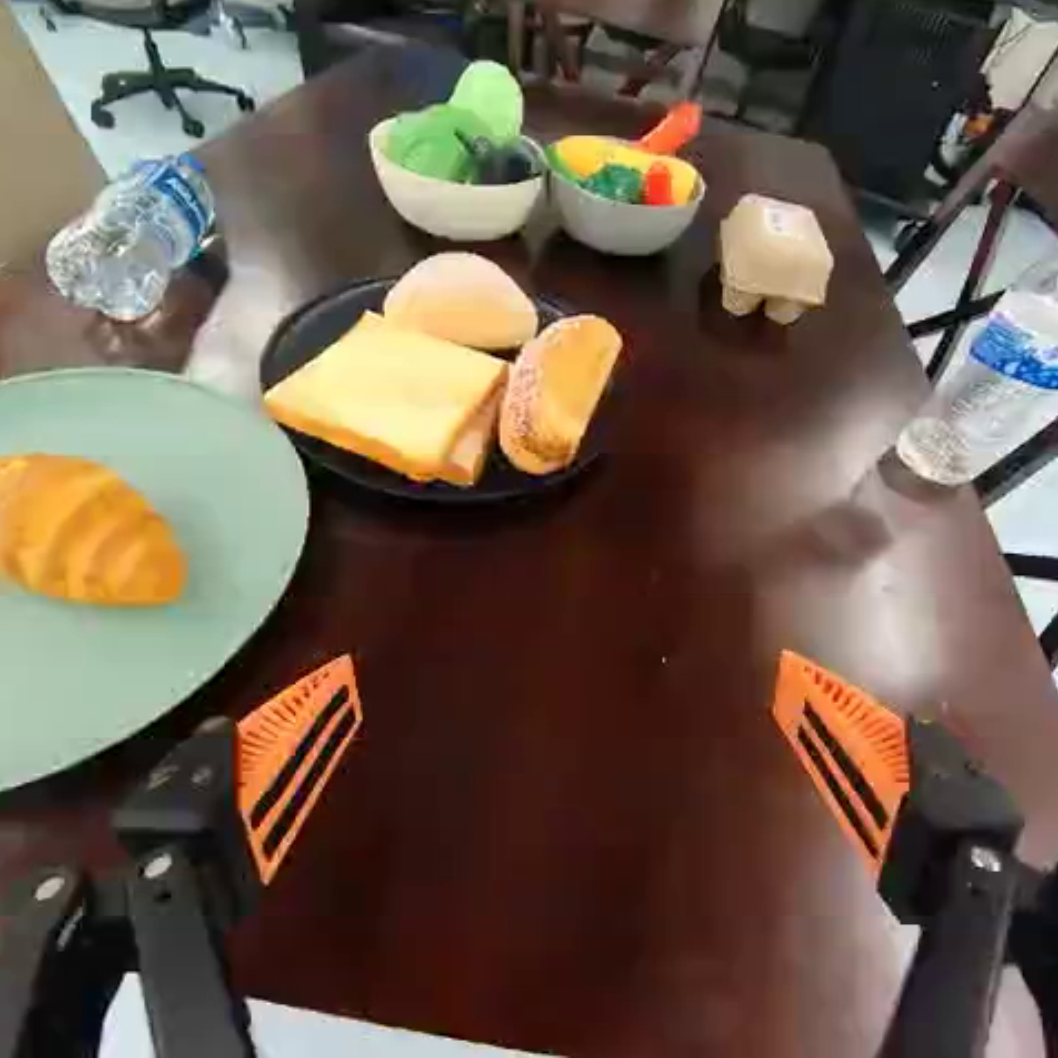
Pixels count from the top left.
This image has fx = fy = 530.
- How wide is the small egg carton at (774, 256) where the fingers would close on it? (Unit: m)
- Looks like 0.11 m.
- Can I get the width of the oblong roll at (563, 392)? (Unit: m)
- roughly 0.06 m
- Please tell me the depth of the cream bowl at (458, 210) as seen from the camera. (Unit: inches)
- Maybe 19 in.
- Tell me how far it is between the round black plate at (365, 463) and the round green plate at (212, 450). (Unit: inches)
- Looks like 4 in.
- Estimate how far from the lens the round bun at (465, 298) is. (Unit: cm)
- Estimated at 39 cm.
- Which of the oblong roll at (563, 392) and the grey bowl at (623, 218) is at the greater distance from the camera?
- The grey bowl.
